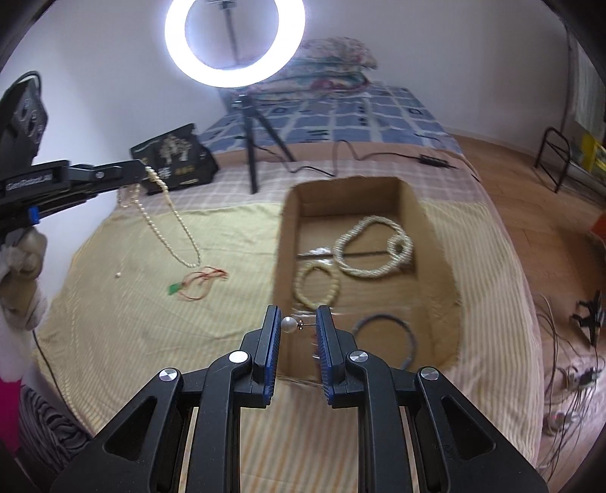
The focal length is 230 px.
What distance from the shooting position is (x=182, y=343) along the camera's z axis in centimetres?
25.9

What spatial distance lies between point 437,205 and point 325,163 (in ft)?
0.822

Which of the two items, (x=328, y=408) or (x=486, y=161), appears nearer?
(x=328, y=408)

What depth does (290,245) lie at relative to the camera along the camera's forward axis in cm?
29.6

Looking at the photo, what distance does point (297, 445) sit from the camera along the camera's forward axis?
169 mm

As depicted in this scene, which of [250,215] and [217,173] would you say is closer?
[250,215]

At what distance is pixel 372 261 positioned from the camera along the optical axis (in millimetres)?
290

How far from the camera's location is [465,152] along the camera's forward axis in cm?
107.1

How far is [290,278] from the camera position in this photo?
0.274m

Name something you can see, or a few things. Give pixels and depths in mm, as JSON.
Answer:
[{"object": "green stone", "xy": [174, 289], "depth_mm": 318}, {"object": "brown cardboard box", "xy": [420, 246], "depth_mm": 259}, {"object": "yellow striped sheet", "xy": [125, 322], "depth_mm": 289}]

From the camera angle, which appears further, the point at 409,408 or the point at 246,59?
the point at 246,59

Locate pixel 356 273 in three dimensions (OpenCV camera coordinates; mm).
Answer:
(71, 26, 278)

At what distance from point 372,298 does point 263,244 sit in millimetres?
174

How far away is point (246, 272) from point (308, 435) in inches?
8.72

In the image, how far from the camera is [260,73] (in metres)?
0.310

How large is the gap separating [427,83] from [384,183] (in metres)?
1.445

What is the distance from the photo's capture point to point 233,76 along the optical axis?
318mm

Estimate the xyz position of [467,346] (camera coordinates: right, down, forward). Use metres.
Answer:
(0.191, 0.106, 0.197)
